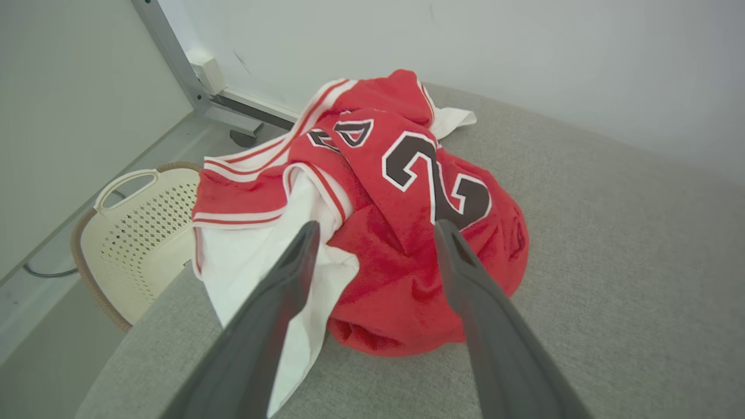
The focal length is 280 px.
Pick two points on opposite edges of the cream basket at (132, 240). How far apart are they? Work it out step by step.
Real size ≈ 27.6 cm
Edges: (90, 289), (198, 165)
Size in pixels = sqrt((198 - 90)^2 + (289 - 165)^2) = 164 px
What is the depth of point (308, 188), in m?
0.169
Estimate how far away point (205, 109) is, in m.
0.753
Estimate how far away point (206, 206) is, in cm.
20.4
